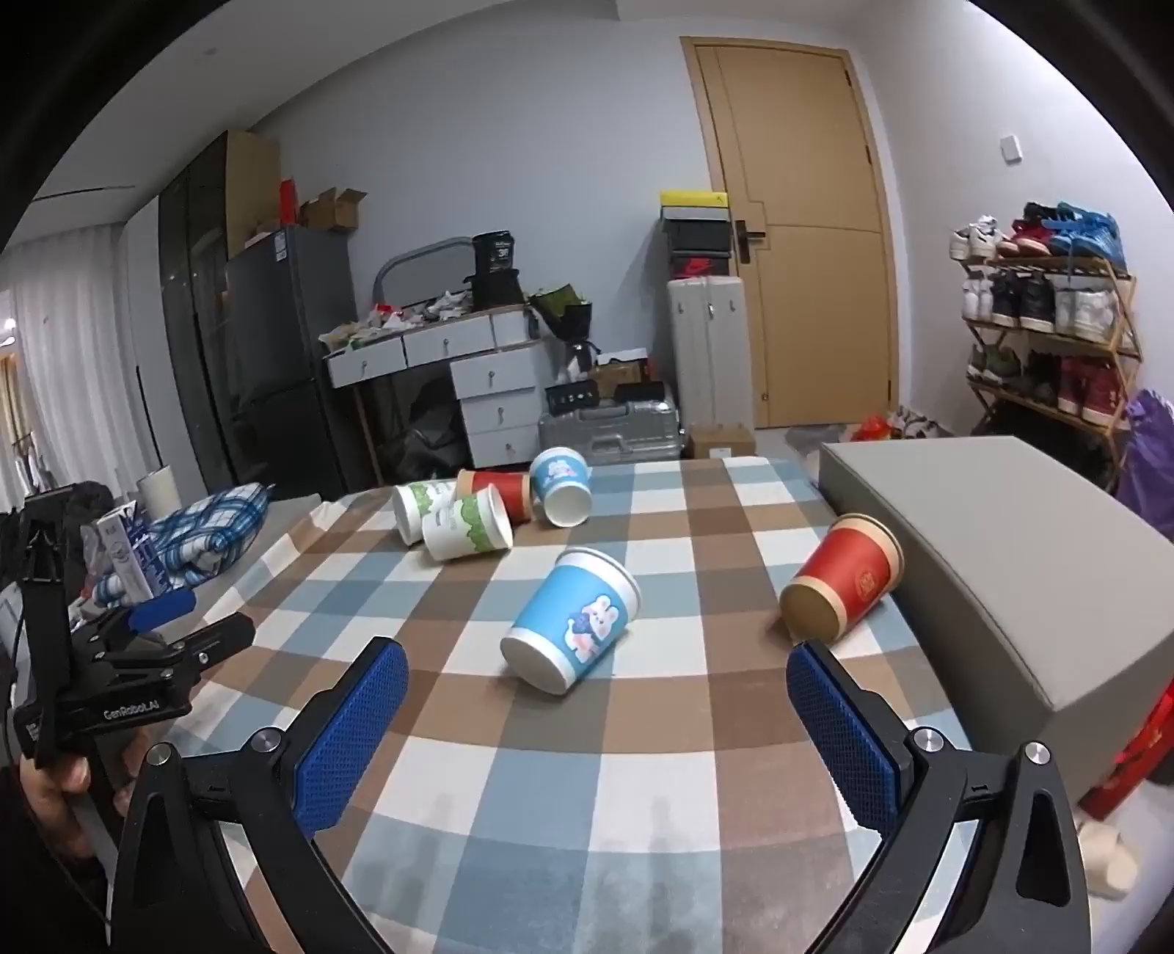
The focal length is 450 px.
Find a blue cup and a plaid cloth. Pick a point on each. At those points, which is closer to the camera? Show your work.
Blue cup: pixel (588, 597), depth ≈ 28.8 cm
Plaid cloth: pixel (666, 806), depth ≈ 19.8 cm
Compare the depths: 19.8 < 28.8
Closer: plaid cloth
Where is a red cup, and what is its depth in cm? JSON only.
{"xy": [858, 561], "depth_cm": 27.4}
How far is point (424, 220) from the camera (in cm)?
182.2
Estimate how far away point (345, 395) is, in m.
1.91
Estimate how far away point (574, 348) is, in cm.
186.4
